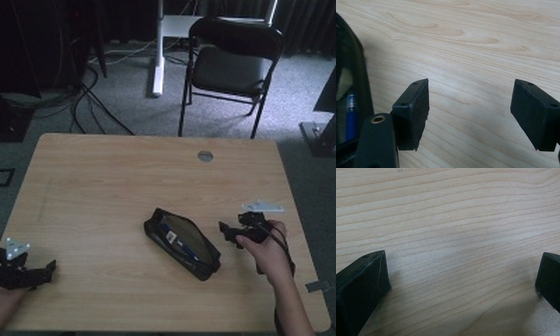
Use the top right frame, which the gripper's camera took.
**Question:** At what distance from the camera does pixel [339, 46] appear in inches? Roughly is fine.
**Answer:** 6

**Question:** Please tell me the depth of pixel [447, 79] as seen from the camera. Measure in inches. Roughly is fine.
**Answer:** 7

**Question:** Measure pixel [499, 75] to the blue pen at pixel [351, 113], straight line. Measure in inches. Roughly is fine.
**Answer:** 6

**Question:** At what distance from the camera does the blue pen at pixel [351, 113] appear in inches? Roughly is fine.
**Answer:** 6

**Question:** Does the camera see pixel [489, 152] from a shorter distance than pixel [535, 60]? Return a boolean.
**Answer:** True

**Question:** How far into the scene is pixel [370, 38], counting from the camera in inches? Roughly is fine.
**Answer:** 9

